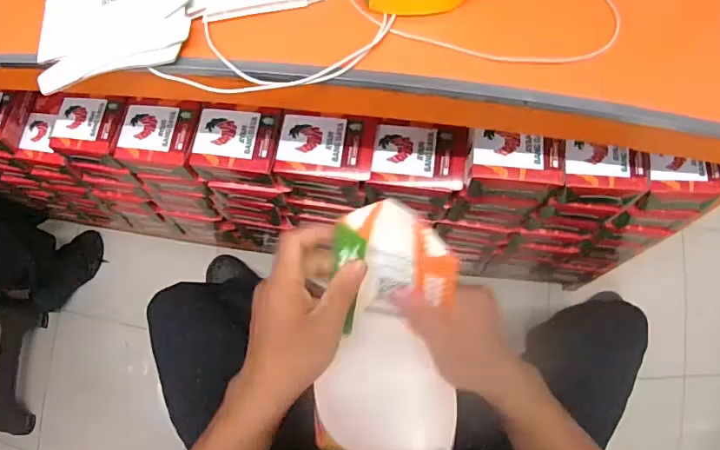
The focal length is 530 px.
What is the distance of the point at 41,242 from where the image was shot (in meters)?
1.087

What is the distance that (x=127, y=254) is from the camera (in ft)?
4.153

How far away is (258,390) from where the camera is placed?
38.3 centimetres

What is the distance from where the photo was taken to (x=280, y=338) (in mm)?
390

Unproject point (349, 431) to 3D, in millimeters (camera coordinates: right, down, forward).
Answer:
(-8, 164, 400)

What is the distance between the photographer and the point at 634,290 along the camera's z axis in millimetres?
1208

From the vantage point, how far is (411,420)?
16.22 inches

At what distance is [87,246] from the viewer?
4.029 feet

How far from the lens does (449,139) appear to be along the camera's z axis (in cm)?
66.2

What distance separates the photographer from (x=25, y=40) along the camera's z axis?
472 mm
